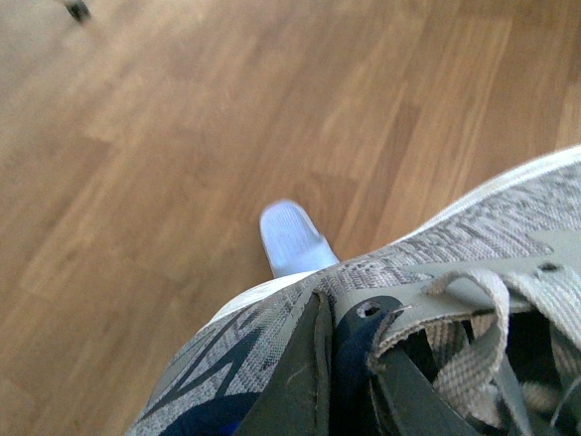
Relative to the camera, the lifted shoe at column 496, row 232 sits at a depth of 118 mm.
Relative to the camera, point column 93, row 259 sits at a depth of 716 mm.
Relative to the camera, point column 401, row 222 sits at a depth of 589 mm.
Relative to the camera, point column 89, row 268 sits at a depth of 710 mm.
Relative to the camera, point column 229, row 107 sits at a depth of 783 mm.
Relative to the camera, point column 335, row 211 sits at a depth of 626 mm.
